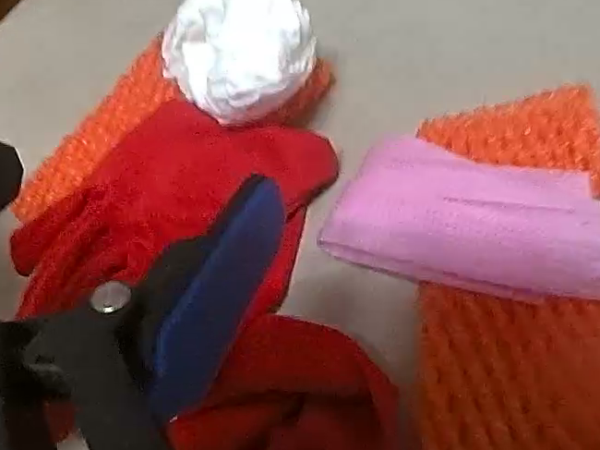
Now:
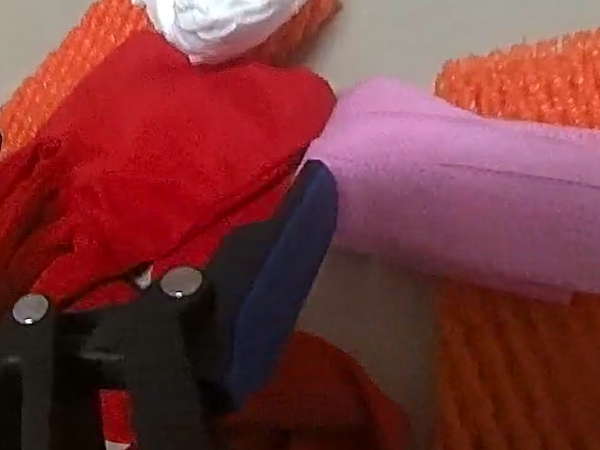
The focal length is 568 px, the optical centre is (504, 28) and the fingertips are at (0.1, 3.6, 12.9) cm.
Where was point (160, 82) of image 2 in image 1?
[192, 140]
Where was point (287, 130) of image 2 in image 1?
[300, 176]
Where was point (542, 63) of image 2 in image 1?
[498, 120]
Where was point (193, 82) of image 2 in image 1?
[222, 140]
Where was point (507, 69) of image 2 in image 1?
[471, 126]
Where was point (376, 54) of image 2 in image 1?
[365, 118]
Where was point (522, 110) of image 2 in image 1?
[482, 156]
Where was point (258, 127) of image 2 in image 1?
[277, 174]
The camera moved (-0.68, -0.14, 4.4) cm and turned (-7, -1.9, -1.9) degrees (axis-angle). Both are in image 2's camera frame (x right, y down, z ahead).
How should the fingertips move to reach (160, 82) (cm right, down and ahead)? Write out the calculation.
Match in image 1: (192, 140)
Lens distortion: large, but it has little effect on this depth
Without the rotation = (192, 140) rotated by (7, 1.9, 1.9) degrees = (218, 58)
Shift in x = 218 − 160 = 58 px
Pixels from centre = 218 − 504 = -286 px
Depth = (focal length × move right − pixels from centre × move ahead) / shift = (568 × (-0.68) − (-286) × 4.4) / 58 = (-386.24 − (-1258.4)) / 58 = 872.16 / 58 = 15.0 cm
Right of the camera ≈ -10.5 cm
Down from the camera ≈ 1.7 cm
From the fingertips = (right, down, depth) − fingertips = (-10.5, 1.7, 15.0) − (0.1, 3.6, 12.9) = (-10.6, -1.9, 2.1) cm
Is that point where the fingertips would close? no
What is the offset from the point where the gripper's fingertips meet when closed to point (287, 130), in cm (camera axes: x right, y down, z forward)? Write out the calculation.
Match in image 1: (300, 176)
Lens distortion: too large to triangulate
Estimated depth ≈ 14.2 cm
Right of the camera ≈ -5.8 cm
Down from the camera ≈ 2.7 cm
From the fingertips = (right, down, depth) − fingertips = (-5.8, 2.7, 14.2) − (0.1, 3.6, 12.9) = (-5.9, -0.9, 1.3) cm
Is that point where the fingertips would close? no
